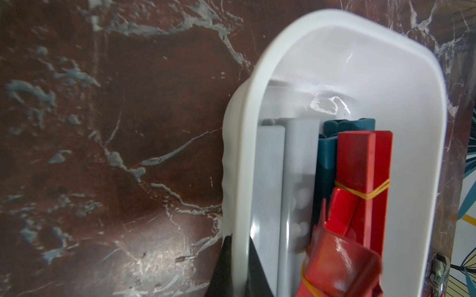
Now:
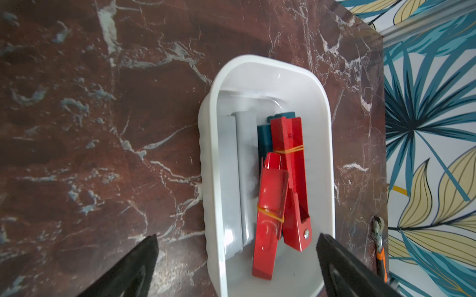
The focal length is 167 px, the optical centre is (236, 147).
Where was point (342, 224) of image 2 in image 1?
hidden
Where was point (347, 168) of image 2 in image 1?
hidden
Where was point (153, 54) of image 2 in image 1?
[163, 13]
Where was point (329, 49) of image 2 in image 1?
[417, 24]
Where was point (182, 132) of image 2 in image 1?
[201, 140]
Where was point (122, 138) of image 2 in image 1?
[109, 148]
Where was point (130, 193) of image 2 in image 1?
[118, 230]
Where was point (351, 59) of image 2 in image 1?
[443, 41]
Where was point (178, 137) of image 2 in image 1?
[194, 148]
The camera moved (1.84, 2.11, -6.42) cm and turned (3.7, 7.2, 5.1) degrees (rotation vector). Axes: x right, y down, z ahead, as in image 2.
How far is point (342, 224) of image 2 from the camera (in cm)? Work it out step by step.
Same point in image 1: hidden, so can't triangulate
Estimated depth ≈ 35.8 cm
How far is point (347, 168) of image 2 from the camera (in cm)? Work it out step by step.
Same point in image 1: hidden, so can't triangulate
Estimated depth ≈ 37.0 cm
